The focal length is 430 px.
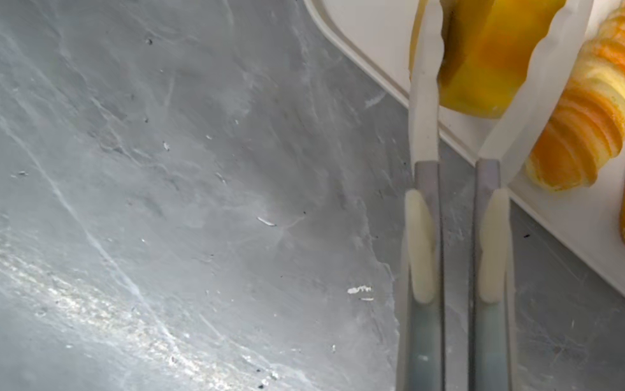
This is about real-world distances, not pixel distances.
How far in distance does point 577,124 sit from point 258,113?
0.158m

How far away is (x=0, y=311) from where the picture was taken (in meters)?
0.213

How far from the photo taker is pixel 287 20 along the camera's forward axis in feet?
0.720

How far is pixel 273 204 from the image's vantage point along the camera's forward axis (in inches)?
8.60

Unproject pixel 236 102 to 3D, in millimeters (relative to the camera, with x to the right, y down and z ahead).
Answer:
(-30, -38, 218)

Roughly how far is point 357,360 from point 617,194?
0.182 m

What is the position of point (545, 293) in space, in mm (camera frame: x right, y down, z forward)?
(136, 54, 226)

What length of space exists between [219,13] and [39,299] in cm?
13.3

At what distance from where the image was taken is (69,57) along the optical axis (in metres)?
0.215

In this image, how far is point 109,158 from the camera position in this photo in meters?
0.215

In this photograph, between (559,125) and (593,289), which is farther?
(593,289)

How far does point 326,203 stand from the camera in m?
0.220

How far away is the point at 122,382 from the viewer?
214mm

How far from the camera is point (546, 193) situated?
0.223 metres

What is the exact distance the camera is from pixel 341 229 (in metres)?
0.220

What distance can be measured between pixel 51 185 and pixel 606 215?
27.5cm

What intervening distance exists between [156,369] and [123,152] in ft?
0.290

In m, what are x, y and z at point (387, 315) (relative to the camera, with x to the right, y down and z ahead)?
(0.039, 0.059, 0.221)

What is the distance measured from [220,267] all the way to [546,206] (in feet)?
0.572
